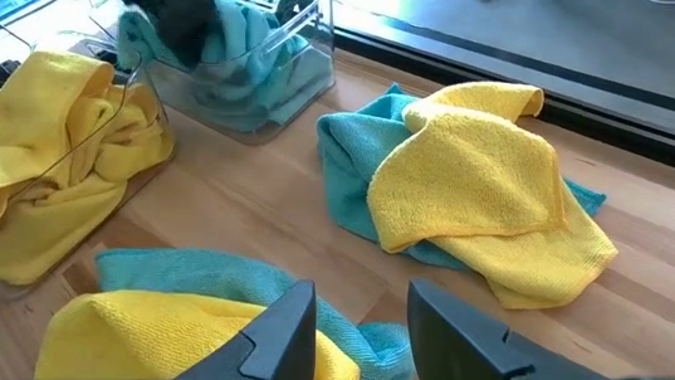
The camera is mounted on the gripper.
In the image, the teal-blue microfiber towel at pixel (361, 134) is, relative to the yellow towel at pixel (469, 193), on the left.
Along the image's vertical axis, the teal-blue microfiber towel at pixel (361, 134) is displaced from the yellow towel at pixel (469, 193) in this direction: up.
